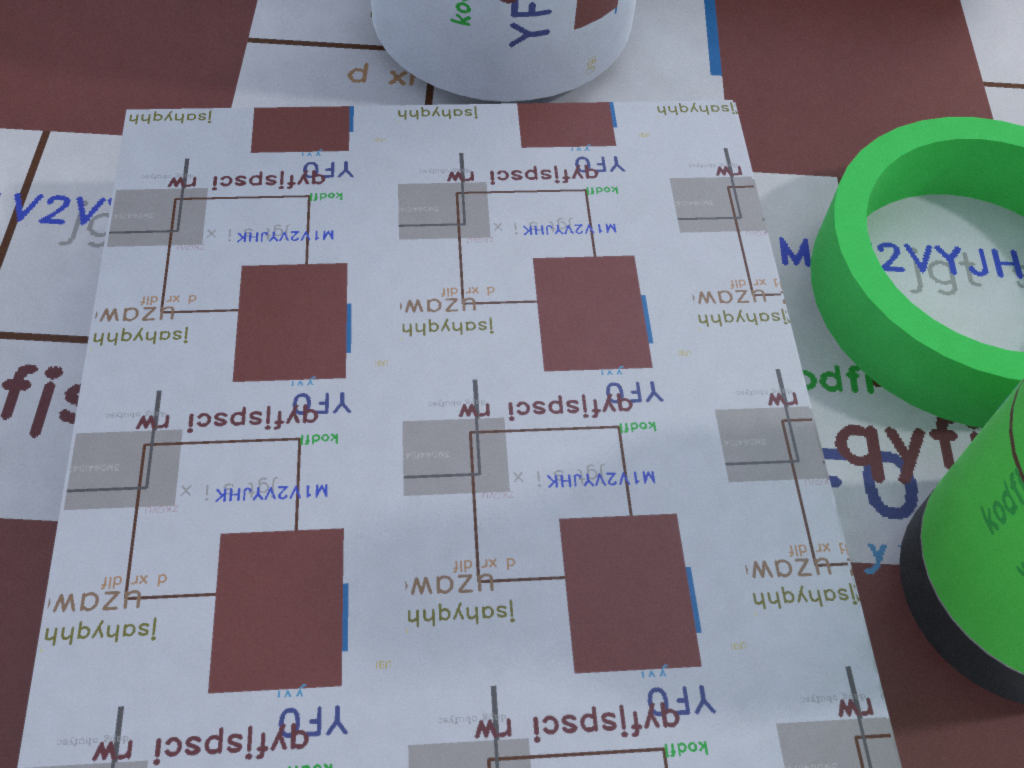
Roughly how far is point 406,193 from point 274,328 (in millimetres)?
53

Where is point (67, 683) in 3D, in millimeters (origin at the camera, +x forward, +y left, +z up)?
(216, 88, -59)

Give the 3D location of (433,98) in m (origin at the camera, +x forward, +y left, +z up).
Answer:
(0.354, 0.025, 0.092)

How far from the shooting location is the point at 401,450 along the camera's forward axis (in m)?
0.25

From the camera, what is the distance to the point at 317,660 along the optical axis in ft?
0.72

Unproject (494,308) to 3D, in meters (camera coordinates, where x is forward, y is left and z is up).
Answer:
(0.270, 0.004, 0.019)

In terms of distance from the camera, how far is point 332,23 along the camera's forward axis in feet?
1.22

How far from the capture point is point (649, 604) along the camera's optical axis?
0.23 metres

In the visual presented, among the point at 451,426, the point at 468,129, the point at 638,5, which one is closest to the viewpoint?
the point at 451,426

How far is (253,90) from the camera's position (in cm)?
35.3

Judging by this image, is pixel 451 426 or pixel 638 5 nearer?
pixel 451 426

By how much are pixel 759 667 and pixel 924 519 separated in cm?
6.6

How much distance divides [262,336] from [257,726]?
0.304 ft

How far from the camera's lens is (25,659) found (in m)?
0.25

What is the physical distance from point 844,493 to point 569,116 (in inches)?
4.98

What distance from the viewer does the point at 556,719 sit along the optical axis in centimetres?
21.7

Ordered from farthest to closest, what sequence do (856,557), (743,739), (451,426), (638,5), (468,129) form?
(638,5), (468,129), (856,557), (451,426), (743,739)

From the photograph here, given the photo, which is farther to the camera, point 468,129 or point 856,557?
point 468,129

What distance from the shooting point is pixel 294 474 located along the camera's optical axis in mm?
243

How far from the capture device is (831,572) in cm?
23.6

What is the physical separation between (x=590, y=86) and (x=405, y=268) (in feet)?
0.40

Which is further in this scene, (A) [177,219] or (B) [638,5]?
(B) [638,5]

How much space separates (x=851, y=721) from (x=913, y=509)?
80 millimetres
